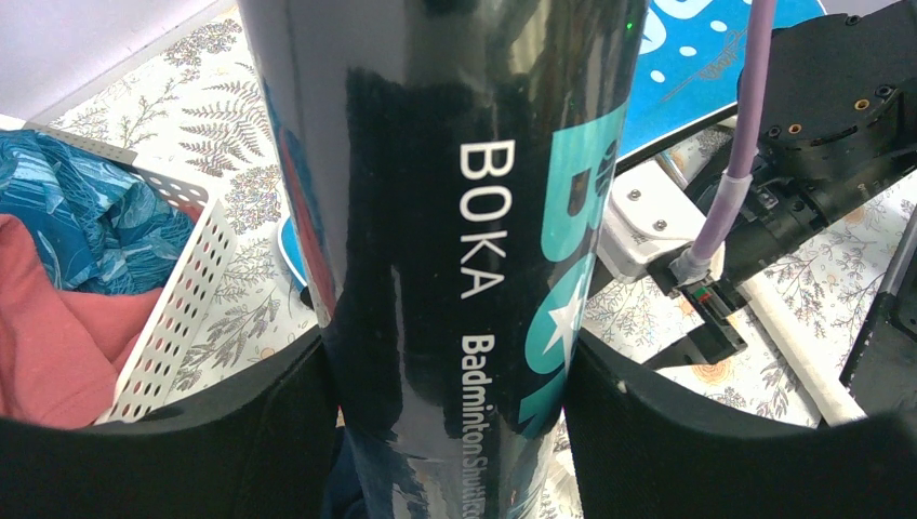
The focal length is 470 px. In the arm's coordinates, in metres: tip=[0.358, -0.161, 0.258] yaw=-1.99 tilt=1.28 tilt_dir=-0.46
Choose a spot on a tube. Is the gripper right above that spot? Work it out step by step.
Tube: at (447, 102)
Spot straight below the gripper: (454, 322)
Error right in the picture ≈ -0.012 m
Error up in the picture ≈ 0.002 m
Picture right, in the arm's axes = (cos(yaw), sin(yaw)) = (cos(-1.99), sin(-1.99)) = (-0.407, -0.913)
Picture up, in the arm's axes = (-sin(yaw), cos(yaw)) = (0.913, -0.407)
Move = error right × picture right + error up × picture up = -0.012 × (-0.407, -0.913) + 0.002 × (0.913, -0.407) = (0.007, 0.010) m
New position = tip + move = (0.358, -0.161) + (0.007, 0.010) = (0.365, -0.151) m
Length of the move = √(0.007² + 0.010²) = 0.012 m
Lined up (within 0.02 m)? 0.012 < 0.02, so yes
